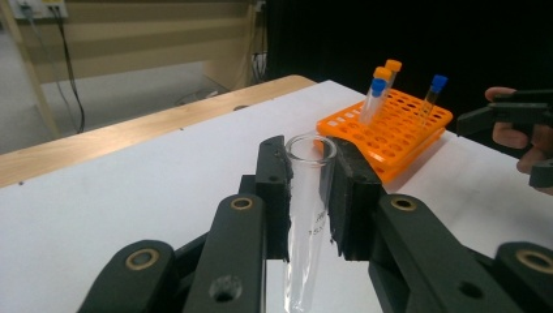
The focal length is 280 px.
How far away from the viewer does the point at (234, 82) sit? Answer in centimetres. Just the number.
204.9
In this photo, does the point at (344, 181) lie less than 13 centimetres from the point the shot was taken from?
yes
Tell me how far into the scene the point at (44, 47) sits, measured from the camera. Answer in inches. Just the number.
46.1
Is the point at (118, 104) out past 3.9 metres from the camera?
no
